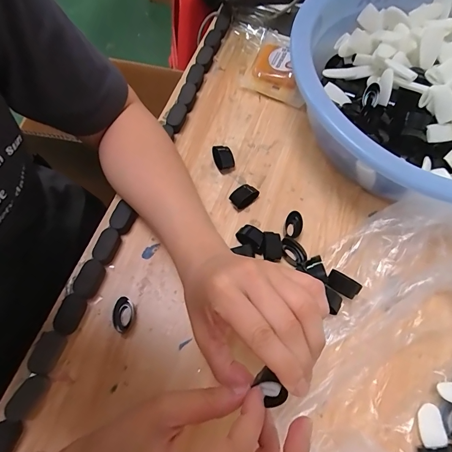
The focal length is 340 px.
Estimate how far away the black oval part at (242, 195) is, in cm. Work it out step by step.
Endpoints: (233, 206), (256, 189)
Physical span ≈ 3.4 cm
Apparent span = √((256 - 233)² + (206 - 189)²) = 29 px
Distance = focal length × physical span / apparent span = 340 × 3.4 / 29 = 39.9 cm
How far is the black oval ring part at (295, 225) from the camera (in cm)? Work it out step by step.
Endpoints: (293, 210), (293, 238)
Physical span ≈ 3.3 cm
Apparent span = 238 - 210 = 28 px
Distance = focal length × physical span / apparent span = 340 × 3.3 / 28 = 40.1 cm
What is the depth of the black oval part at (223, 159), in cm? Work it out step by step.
Endpoints: (222, 145), (222, 172)
Physical span ≈ 3.3 cm
Apparent span = 172 - 145 = 27 px
Distance = focal length × physical span / apparent span = 340 × 3.3 / 27 = 41.6 cm
